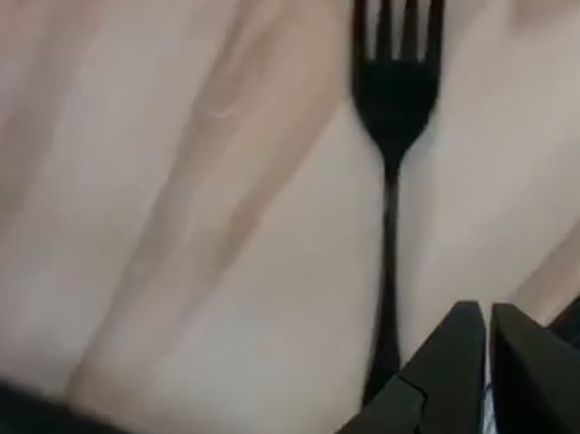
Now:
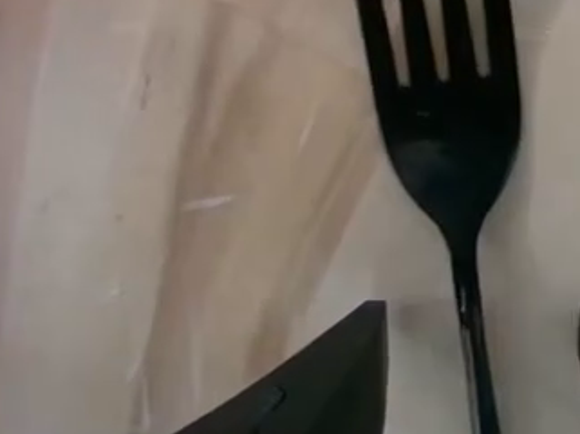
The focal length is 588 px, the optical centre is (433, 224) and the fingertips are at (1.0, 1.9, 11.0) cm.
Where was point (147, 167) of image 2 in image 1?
[179, 85]
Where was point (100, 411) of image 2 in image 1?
[104, 262]
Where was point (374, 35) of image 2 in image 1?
[358, 23]
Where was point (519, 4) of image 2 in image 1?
[449, 16]
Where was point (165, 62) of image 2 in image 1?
[208, 15]
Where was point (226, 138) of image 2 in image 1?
[241, 72]
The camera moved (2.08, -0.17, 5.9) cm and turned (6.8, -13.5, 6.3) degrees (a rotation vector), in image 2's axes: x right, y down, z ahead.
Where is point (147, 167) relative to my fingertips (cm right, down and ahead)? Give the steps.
Match in image 1: (179, 85)
Lens distortion: small
Corrected for the turn = (179, 85) rotated by (-6.8, 13.5, -6.3) degrees = (325, 183)
Parallax in x = 325 - 147 = 178 px
Pixels from centre = 325 - 433 = -108 px
Depth = (focal length * move right - pixels from centre * move ahead) / parallax = (588 * 2.08 - (-108) * 5.9) / 178 = (1223.04 - (-637.2)) / 178 = 1860.24 / 178 = 10.5 cm
Right of the camera = (x - centre x) * depth / focal length = (147 - 433) * 10.5 / 588 = -5.1 cm
Down from the camera = (y - centre y) * depth / focal length = (167 - 224) * 10.5 / 588 = -1.0 cm
Offset = (right, down, depth) - fingertips = (-5.1, -1.0, 10.5) - (1.0, 1.9, 11.0) = (-6.1, -2.9, -0.5) cm
Between the fingers? no
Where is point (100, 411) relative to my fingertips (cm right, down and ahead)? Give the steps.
Match in image 1: (104, 262)
Lens distortion: small
Corrected for the turn = (104, 262) rotated by (-6.8, 13.5, -6.3) degrees = (273, 352)
Parallax in x = 273 - 100 = 173 px
Pixels from centre = 273 - 433 = -160 px
Depth = (focal length * move right - pixels from centre * move ahead) / parallax = (588 * 2.08 - (-160) * 5.9) / 173 = (1223.04 - (-944)) / 173 = 2167.04 / 173 = 12.5 cm
Right of the camera = (x - centre x) * depth / focal length = (100 - 433) * 12.5 / 588 = -7.1 cm
Down from the camera = (y - centre y) * depth / focal length = (411 - 224) * 12.5 / 588 = 4.0 cm
Offset = (right, down, depth) - fingertips = (-7.1, 4.0, 12.5) - (1.0, 1.9, 11.0) = (-8.1, 2.1, 1.5) cm
Between the fingers? no
